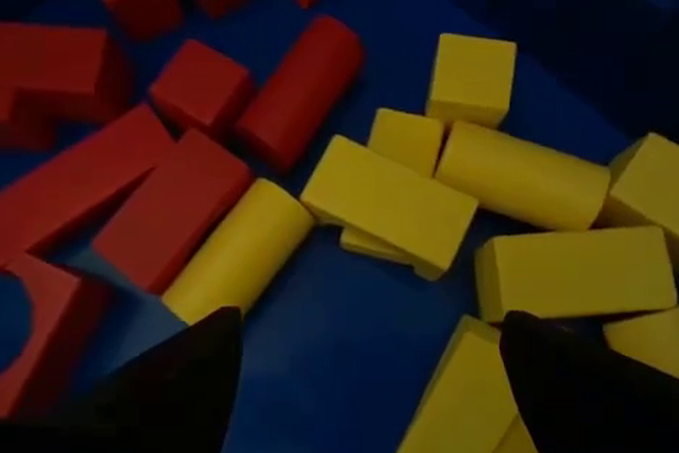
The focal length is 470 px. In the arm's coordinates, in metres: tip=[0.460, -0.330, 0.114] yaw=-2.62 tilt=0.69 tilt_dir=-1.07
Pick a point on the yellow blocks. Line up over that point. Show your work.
Yellow blocks: pixel (390, 203)
Spot straight below the gripper: (351, 362)
Gap right in the image ≈ 0.013 m
Gap up in the image ≈ 0.055 m
Image right, in the arm's axes = (cos(yaw), sin(yaw)) = (cos(-2.62), sin(-2.62)) = (-0.867, -0.498)
Image up, in the arm's axes = (-sin(yaw), cos(yaw)) = (0.498, -0.867)
Move = gap right · image right + gap up · image up = 0.013 · (-0.867, -0.498) + 0.055 · (0.498, -0.867) = (0.016, -0.054) m
Target = tip + move = (0.460, -0.330) + (0.016, -0.054) = (0.476, -0.384) m
Distance to move = √(0.016² + (-0.054)²) = 0.056 m
Lined up already (within 0.02 m)? 0.056 ≥ 0.02, so no
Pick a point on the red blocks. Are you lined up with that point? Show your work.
Red blocks: pixel (71, 181)
Spot straight below the gripper: (351, 362)
Gap right in the image ≈ -0.114 m
Gap up in the image ≈ 0.069 m
Image right, in the arm's axes = (cos(yaw), sin(yaw)) = (cos(-2.62), sin(-2.62)) = (-0.867, -0.498)
Image up, in the arm's axes = (-sin(yaw), cos(yaw)) = (0.498, -0.867)
Move = gap right · image right + gap up · image up = -0.114 · (-0.867, -0.498) + 0.069 · (0.498, -0.867) = (0.133, -0.003) m
Target = tip + move = (0.460, -0.330) + (0.133, -0.003) = (0.593, -0.333) m
Distance to move = √(0.133² + (-0.003)²) = 0.133 m
Lined up (within 0.02 m)? 0.133 ≥ 0.02, so no
